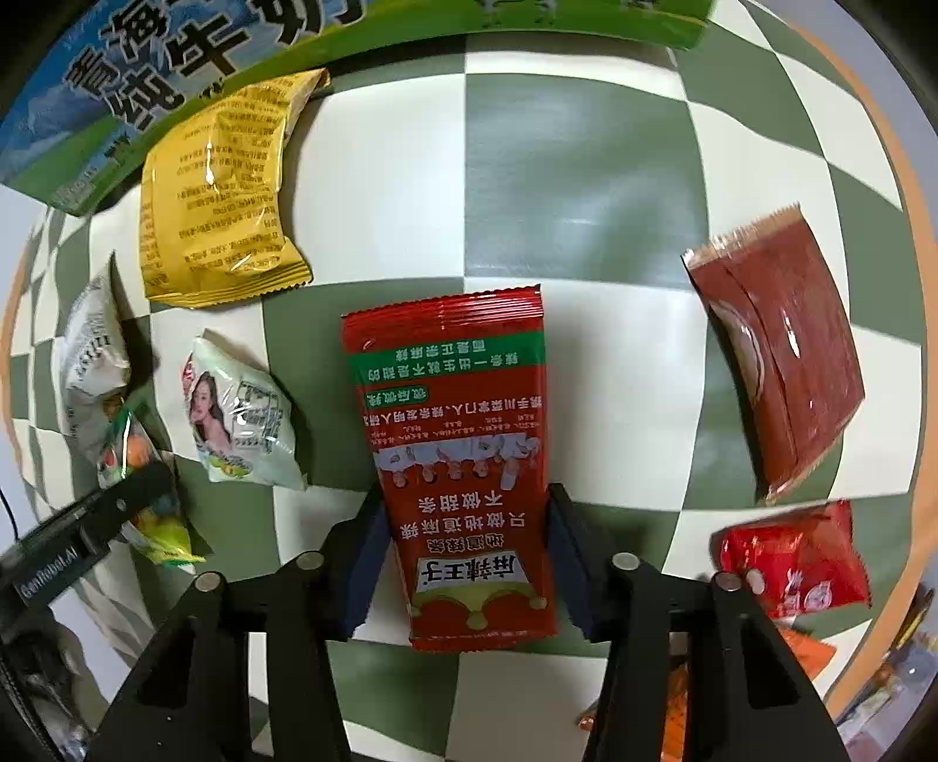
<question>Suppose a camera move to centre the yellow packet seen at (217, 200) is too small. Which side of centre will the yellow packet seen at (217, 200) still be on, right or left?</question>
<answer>left</answer>
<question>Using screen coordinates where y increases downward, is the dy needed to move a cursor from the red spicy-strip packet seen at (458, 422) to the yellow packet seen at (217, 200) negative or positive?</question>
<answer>negative</answer>
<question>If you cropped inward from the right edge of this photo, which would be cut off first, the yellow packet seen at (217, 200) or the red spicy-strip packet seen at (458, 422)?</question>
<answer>the red spicy-strip packet</answer>
